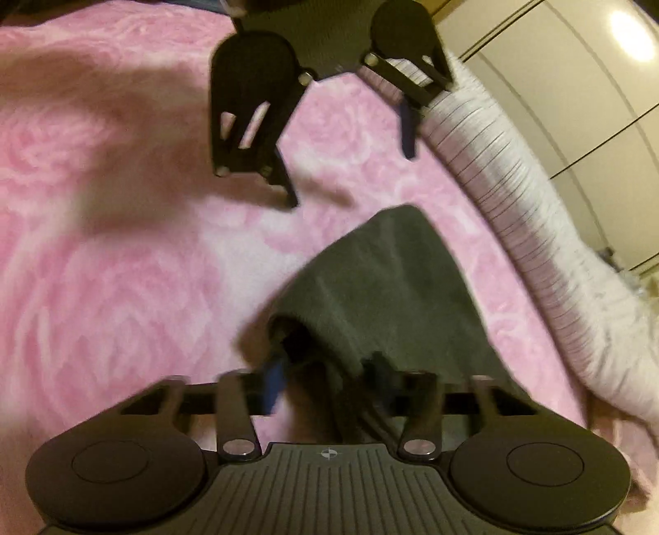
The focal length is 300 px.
Q: Depth reading at point <359, 187>?
A: 0.252 meters
Q: Looking at this photo, is point <217, 260> or point <407, 259> farther from where the picture was taken?
A: point <407, 259>
Q: Need the closer of point <176, 77> and point <474, 172> to the camera.
A: point <176, 77>
